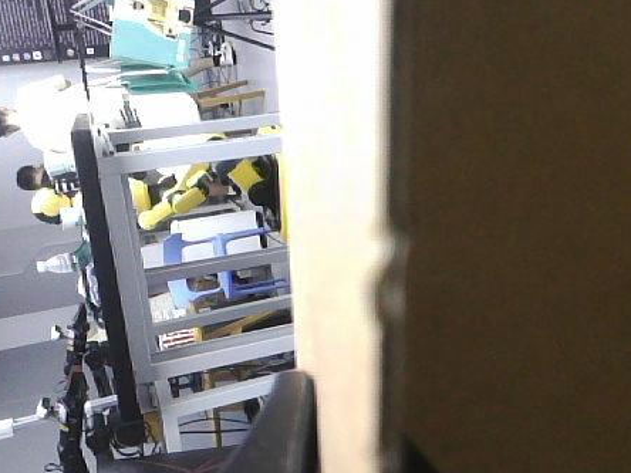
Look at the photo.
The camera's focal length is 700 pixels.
- Now find how far the point at (14,13) is from the point at (233,469).
a: 4 feet
b: 15 feet
c: 10 feet
d: 6 feet
- b
- Determine whether the point at (152,433) is positioned at a distance of less than 4 feet from the camera.
a: No
b: Yes
- a
- What's the z-distance of the point at (14,13) from the camera?
a: 27 feet
b: 14 feet
- b
